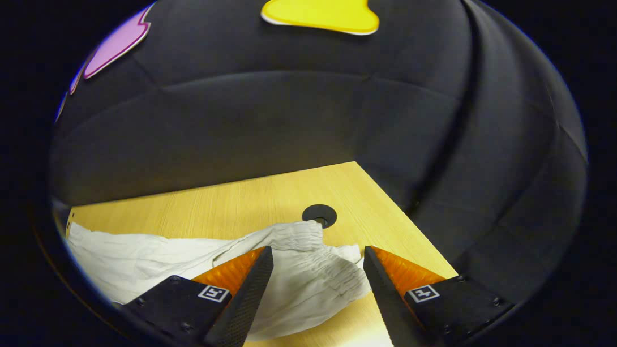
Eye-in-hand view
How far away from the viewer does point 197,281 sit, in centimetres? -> Depth: 8 centimeters.
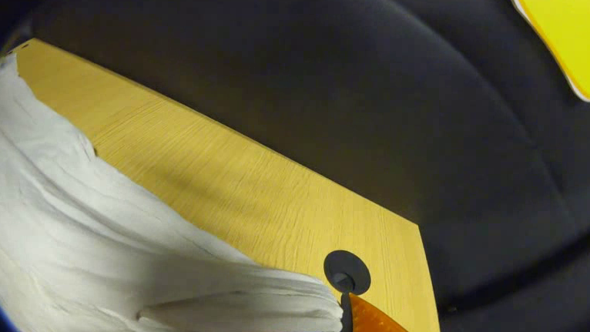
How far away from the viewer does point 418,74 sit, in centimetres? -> Depth: 18 centimeters.
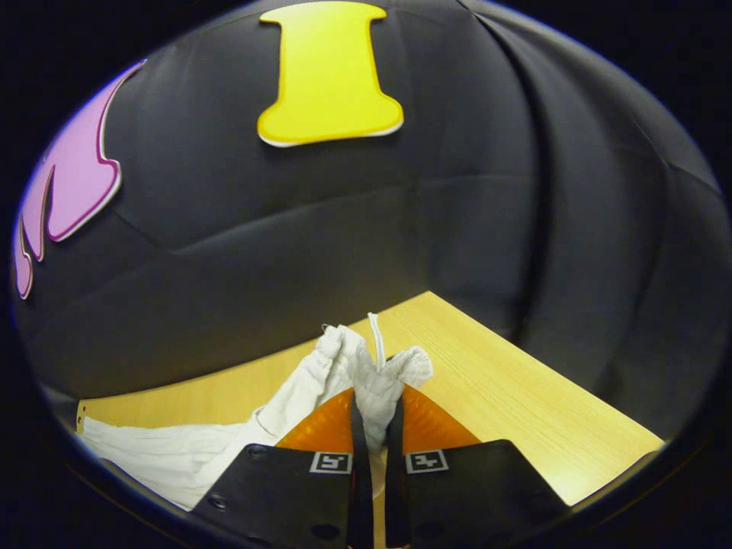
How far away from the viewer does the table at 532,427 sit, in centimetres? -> Depth: 19 centimeters.
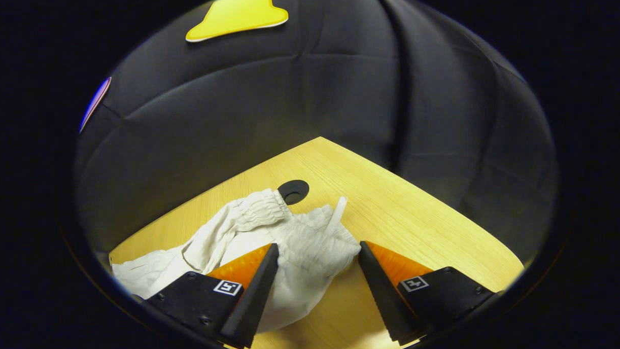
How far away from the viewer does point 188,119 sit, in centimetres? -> Depth: 23 centimeters.
